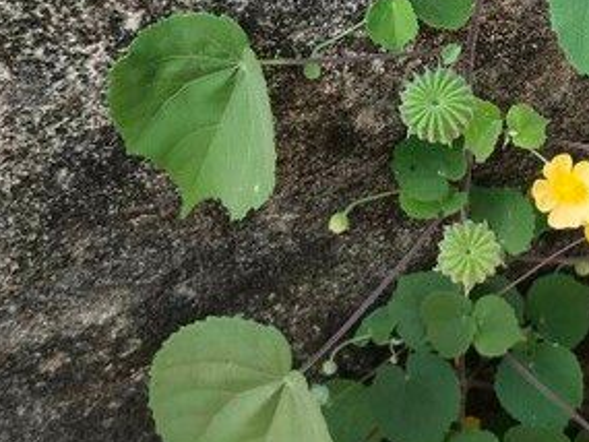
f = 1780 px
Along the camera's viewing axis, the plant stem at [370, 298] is twenty-one inches out.
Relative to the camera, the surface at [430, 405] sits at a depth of twenty-one inches.
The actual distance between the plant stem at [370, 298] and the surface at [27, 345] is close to four inches.
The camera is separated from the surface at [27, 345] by twenty inches.
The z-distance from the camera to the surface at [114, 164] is nineteen inches.
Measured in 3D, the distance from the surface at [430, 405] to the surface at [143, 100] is six inches.
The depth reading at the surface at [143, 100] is eighteen inches.
